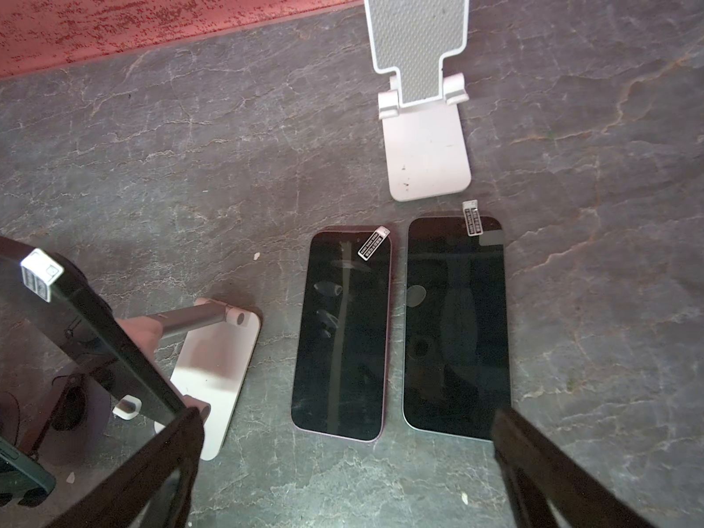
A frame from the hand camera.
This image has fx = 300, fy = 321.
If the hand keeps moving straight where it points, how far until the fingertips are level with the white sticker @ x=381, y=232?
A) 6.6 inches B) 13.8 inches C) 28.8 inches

A

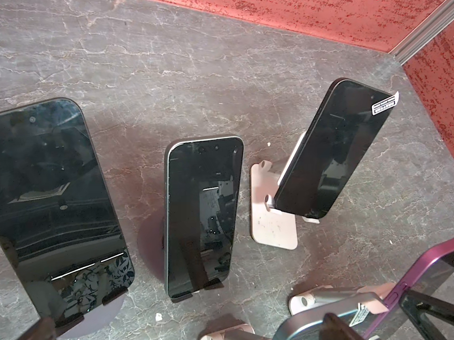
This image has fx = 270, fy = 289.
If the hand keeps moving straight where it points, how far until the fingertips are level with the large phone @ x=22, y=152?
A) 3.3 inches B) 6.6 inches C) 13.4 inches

A

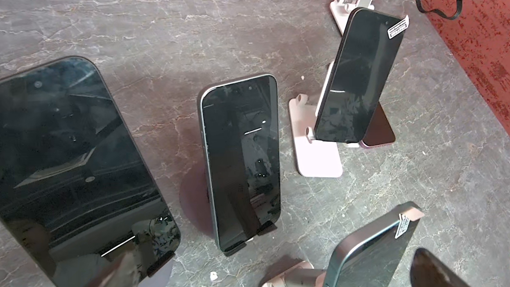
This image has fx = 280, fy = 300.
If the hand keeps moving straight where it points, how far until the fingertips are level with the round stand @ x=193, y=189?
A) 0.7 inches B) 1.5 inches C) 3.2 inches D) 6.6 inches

D

